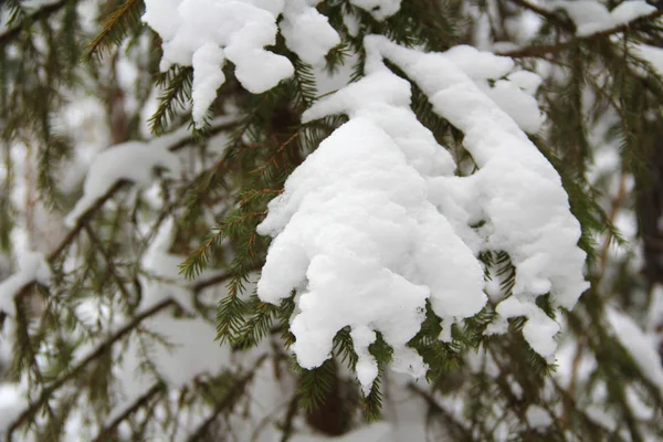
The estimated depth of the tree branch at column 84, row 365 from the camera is 1202 mm.
